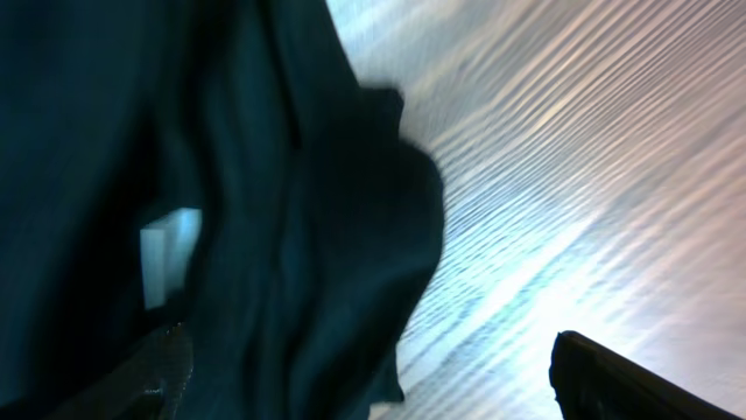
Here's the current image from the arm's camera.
the black fabric at (184,104) forward distance from tips along the gripper's axis (cm) ... 8.5
